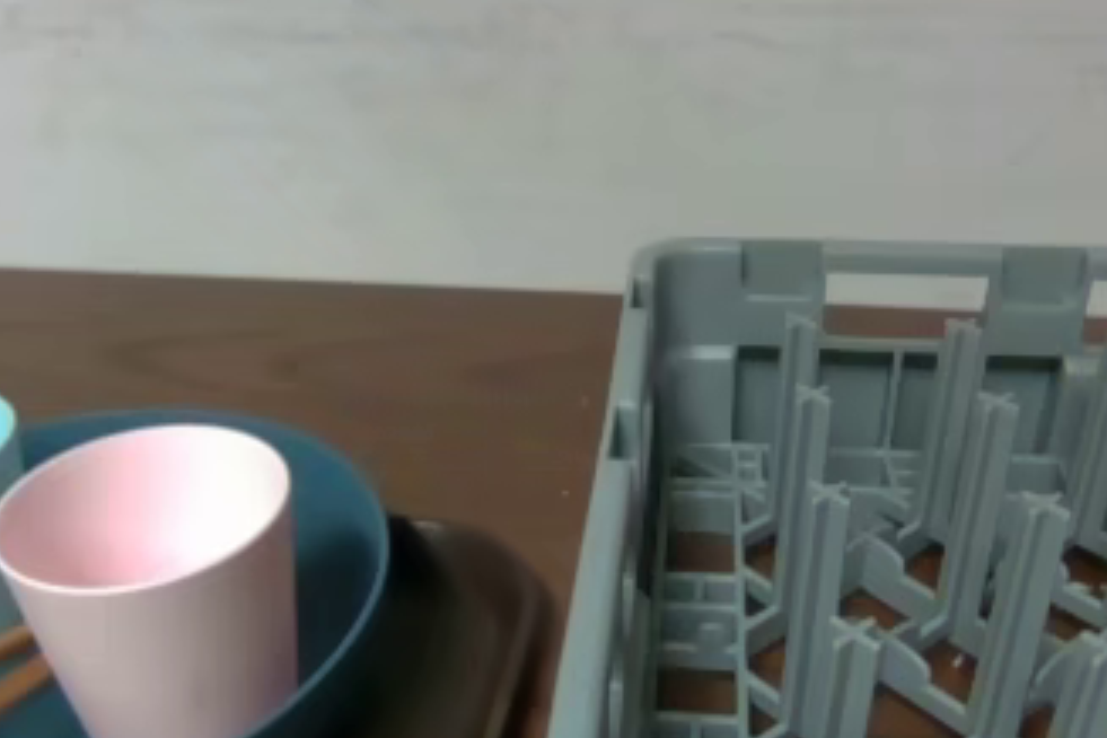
how wide the pinkish-white cup is? Approx. 67 millimetres.
Work out how far the pinkish-white cup is from the camera's viewpoint. Approx. 312 millimetres.
